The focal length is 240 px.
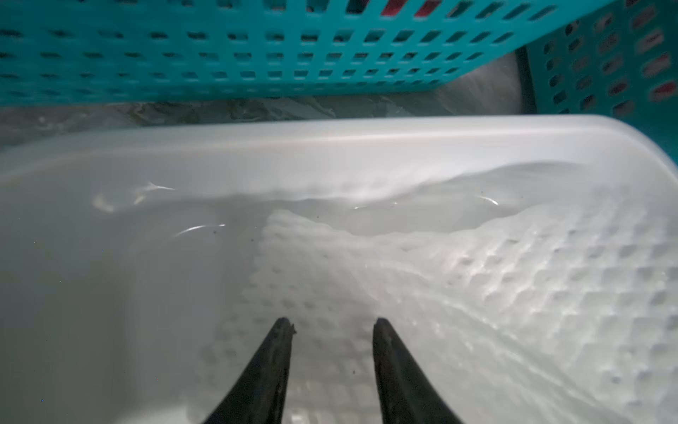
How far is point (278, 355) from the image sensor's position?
0.256 ft

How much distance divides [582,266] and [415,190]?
0.231 ft

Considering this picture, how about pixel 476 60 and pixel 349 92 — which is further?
pixel 349 92

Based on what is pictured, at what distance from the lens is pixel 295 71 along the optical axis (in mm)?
102

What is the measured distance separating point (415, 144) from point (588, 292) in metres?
0.09

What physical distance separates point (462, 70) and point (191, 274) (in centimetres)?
16.1

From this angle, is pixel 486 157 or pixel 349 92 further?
pixel 349 92

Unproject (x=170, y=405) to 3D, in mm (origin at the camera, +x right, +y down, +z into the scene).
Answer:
(-70, 82, 102)

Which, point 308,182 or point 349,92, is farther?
point 349,92

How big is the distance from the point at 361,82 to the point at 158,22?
0.08 metres

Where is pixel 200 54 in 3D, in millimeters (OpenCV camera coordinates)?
(-47, -48, 83)

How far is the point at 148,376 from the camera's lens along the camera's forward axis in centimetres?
10.1

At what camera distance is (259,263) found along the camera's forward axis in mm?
115

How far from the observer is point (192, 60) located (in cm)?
8.6

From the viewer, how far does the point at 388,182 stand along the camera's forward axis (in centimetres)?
11.3

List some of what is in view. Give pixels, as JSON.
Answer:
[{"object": "empty foam net", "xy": [477, 286]}]

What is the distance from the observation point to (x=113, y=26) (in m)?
0.07

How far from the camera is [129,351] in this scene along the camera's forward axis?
0.329 feet
